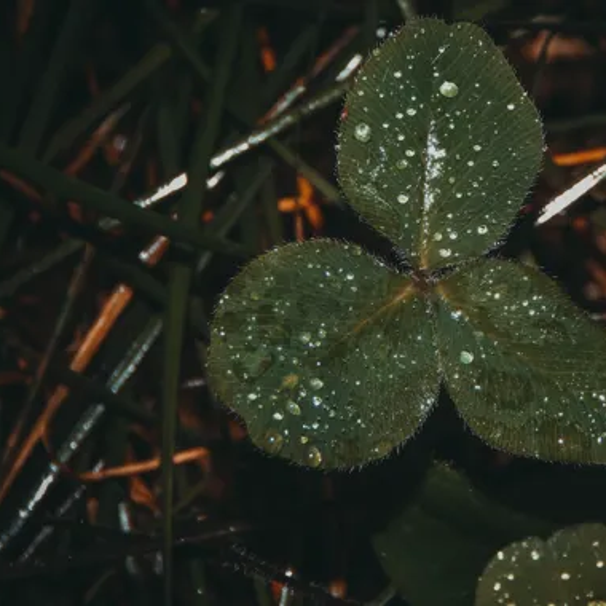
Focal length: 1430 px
Prompt: Where along the depth axis is the green foliage near <424, 326>, counting from the camera?
[1] 0.13 meters
[2] 0.07 meters
Response: [1] 0.13 meters

